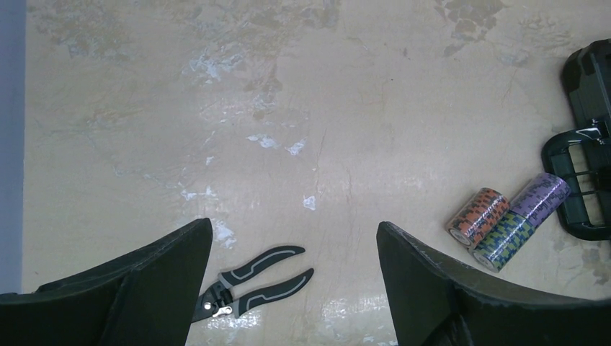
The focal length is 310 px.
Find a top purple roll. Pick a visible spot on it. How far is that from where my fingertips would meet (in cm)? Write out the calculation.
Where the fingertips would meet: pixel (293, 226), depth: about 14.8 cm
Top purple roll: pixel (546, 191), depth: about 36.9 cm
Ahead = object depth - fingertip depth = 36.9 - 14.8 = 22.1 cm
Right of the fingertips: about 29.2 cm
Down from the fingertips: about -0.4 cm
Straight-line distance = sqrt(ahead^2 + right^2 + down^2) = sqrt(22.1^2 + 29.2^2 + (-0.4)^2) = 36.6 cm
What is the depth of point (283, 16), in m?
0.403
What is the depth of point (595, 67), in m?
0.372
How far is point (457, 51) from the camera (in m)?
0.414
